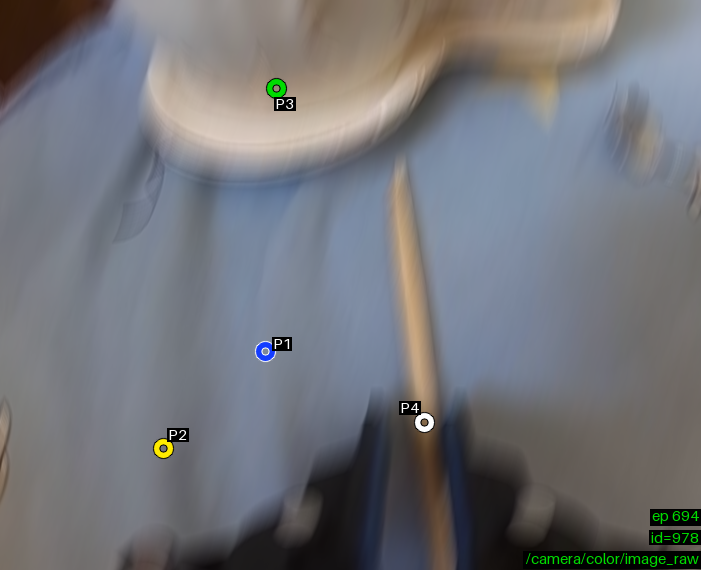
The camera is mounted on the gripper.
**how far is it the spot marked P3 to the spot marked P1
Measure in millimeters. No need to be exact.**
71

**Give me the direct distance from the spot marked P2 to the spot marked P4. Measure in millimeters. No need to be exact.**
71

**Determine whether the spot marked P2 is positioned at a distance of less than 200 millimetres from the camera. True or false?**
true

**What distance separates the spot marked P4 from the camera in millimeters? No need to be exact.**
123

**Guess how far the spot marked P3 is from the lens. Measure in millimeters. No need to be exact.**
125

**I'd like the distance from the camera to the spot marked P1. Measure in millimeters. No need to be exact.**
132

